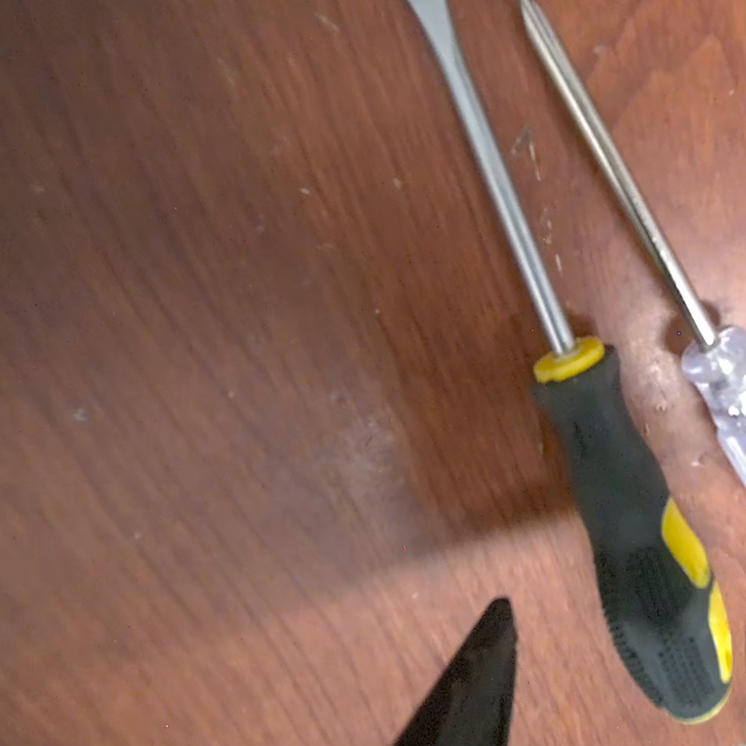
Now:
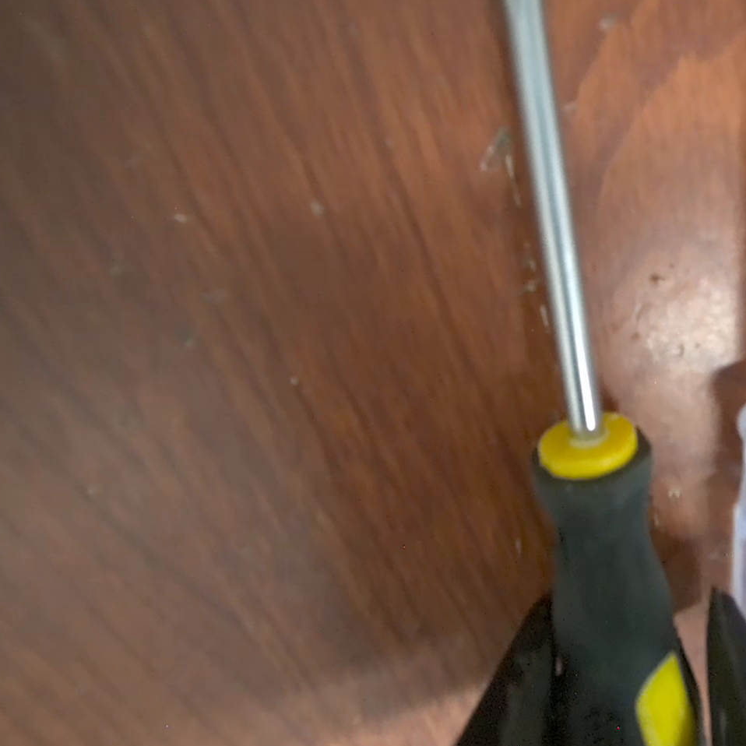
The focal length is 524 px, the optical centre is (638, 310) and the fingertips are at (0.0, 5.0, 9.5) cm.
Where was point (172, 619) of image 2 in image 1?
[282, 502]
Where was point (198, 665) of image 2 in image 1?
[299, 542]
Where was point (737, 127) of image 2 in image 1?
[696, 120]
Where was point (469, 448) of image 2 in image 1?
[503, 366]
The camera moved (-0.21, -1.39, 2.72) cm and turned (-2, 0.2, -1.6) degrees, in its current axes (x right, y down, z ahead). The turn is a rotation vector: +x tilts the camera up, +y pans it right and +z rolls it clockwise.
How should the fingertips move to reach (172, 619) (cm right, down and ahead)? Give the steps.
Same point in image 1: (282, 502)
Lens distortion: small
Corrected for the turn = (282, 502) rotated by (2, -0.2, 1.6) degrees = (279, 472)
Shift in y = 472 - 619 = -147 px
Pixels from centre = 472 - 310 = 162 px
Depth = (focal length × move down - pixels from centre × move ahead) / shift = (524 × (-1.39) - 162 × 2.72) / (-147) = (-728.36 - 440.64) / (-147) = -1169 / (-147) = 8.0 cm
Right of the camera ≈ -7.1 cm
Down from the camera ≈ 4.4 cm
Offset = (right, down, depth) - fingertips = (-7.1, 4.4, 8.0) - (0.0, 5.0, 9.5) = (-7.1, -0.6, -1.5) cm
Would closing now pinch that exact spot? no
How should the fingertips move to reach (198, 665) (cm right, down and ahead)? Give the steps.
Same point in image 1: (299, 542)
Lens distortion: small
Corrected for the turn = (299, 542) rotated by (2, -0.2, 1.6) degrees = (295, 512)
Shift in y = 512 - 665 = -153 px
Pixels from centre = 512 - 310 = 202 px
Depth = (focal length × move down - pixels from centre × move ahead) / shift = (524 × (-1.39) - 202 × 2.72) / (-153) = (-728.36 - 549.44) / (-153) = -1277.8 / (-153) = 8.4 cm
Right of the camera ≈ -7.1 cm
Down from the camera ≈ 5.3 cm
Offset = (right, down, depth) - fingertips = (-7.1, 5.3, 8.4) - (0.0, 5.0, 9.5) = (-7.1, 0.3, -1.1) cm
Would closing now pinch that exact spot? no
